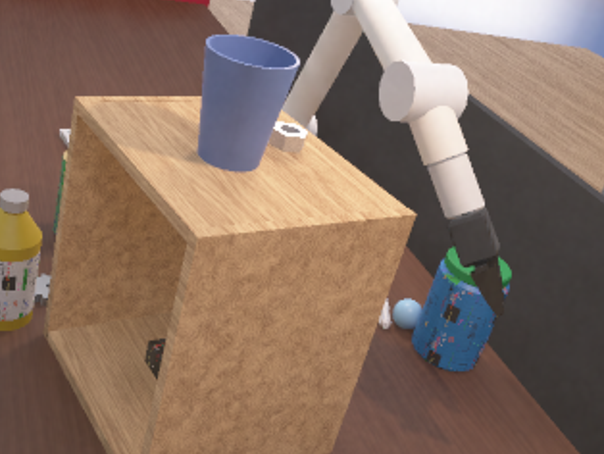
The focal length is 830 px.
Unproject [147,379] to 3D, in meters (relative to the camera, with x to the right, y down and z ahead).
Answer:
(-0.167, 0.164, 0.888)

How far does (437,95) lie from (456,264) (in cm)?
27.0

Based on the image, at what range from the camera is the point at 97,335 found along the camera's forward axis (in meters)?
0.929

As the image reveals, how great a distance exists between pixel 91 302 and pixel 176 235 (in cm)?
12.2

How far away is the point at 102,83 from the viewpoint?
1.629 m

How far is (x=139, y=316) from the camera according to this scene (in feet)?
3.210

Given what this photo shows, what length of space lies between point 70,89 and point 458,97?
95.5 centimetres

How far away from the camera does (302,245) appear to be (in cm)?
68.8

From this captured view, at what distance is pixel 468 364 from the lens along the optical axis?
1066 mm

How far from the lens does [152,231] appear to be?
0.921m

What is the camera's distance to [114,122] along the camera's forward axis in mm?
764

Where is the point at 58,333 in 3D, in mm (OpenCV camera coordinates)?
(-272, 120, 914)

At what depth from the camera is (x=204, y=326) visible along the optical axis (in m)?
0.673

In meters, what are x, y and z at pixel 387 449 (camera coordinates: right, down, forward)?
(0.092, 0.240, 0.913)

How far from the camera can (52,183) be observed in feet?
4.032
